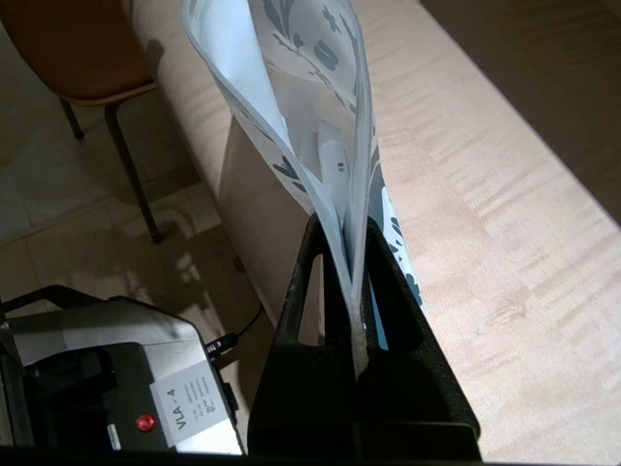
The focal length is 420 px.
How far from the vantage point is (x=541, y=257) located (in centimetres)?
24.9

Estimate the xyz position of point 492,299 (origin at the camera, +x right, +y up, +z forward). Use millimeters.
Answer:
(103, -38, 235)

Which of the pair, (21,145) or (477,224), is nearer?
(477,224)

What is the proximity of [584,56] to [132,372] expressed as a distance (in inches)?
28.76

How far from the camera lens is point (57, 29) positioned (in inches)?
28.17

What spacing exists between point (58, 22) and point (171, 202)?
0.504 meters

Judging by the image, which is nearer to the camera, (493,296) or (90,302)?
(493,296)

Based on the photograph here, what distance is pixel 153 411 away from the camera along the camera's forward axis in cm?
66.3

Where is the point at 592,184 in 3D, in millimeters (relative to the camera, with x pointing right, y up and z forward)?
(187, 32, 275)

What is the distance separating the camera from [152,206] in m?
1.122

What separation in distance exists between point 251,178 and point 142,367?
0.559m

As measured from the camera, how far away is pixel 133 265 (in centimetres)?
105.0

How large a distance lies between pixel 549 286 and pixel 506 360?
0.179 ft

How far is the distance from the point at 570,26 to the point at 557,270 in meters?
0.224

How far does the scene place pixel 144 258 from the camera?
1058 millimetres

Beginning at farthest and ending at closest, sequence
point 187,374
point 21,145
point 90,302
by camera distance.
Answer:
point 21,145
point 90,302
point 187,374

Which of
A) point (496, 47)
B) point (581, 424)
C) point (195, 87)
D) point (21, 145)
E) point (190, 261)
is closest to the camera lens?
point (581, 424)

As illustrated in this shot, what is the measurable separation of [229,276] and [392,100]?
2.714ft

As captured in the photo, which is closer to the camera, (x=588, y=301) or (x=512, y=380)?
(x=512, y=380)

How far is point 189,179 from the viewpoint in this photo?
1.168 metres

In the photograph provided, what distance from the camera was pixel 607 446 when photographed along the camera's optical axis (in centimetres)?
20.6

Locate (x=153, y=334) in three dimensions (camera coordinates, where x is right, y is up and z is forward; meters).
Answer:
(-0.269, -0.175, 0.712)

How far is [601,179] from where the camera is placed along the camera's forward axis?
27.8 centimetres
